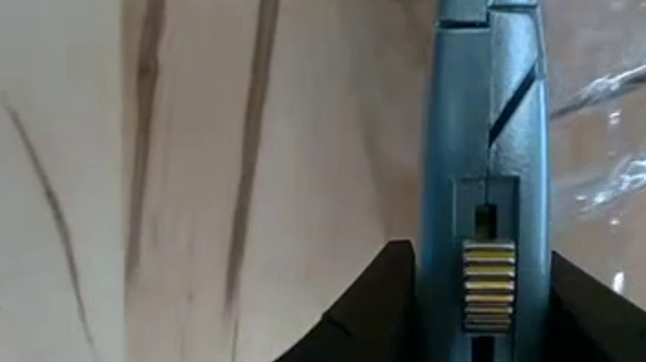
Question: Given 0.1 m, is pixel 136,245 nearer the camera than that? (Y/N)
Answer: N

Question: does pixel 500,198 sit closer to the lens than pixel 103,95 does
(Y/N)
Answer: Y

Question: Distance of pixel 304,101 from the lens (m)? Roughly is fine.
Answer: 0.19

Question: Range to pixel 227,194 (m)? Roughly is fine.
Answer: 0.19

